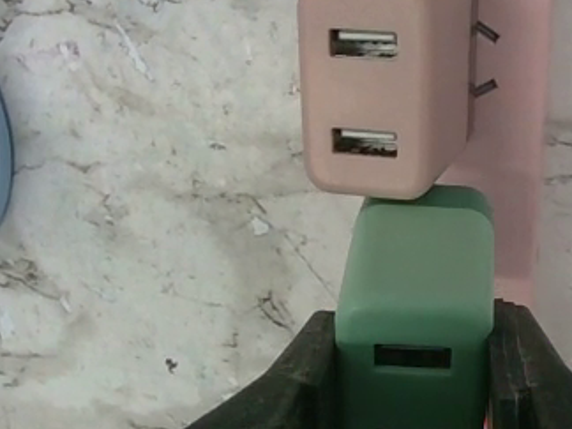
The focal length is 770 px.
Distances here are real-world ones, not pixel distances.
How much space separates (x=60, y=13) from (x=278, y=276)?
100mm

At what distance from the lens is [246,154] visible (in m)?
0.237

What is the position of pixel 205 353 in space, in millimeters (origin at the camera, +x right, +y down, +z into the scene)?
(-26, 47, 270)

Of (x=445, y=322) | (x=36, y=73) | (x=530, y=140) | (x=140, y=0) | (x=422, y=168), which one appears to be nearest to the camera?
(x=445, y=322)

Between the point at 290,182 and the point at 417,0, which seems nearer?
the point at 417,0

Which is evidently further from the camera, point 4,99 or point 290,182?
point 4,99

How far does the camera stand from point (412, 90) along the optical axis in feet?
0.443

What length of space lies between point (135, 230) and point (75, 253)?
0.026 meters

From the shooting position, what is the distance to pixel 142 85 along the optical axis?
243 mm

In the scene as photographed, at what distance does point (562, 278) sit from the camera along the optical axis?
21.1 centimetres

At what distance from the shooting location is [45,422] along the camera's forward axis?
310 mm

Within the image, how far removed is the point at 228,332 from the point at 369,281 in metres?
0.146

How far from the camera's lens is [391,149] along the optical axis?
0.477ft

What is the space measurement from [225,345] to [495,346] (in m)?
0.162

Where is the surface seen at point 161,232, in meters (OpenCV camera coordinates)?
(-0.038, 0.006, 0.259)

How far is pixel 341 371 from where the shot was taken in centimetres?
12.2

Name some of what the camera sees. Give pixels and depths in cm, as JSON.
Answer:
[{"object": "dark green plug", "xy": [415, 299], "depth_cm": 11.9}, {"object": "pink power strip", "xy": [519, 62], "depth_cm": 16.8}]

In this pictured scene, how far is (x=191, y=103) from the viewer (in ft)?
0.780
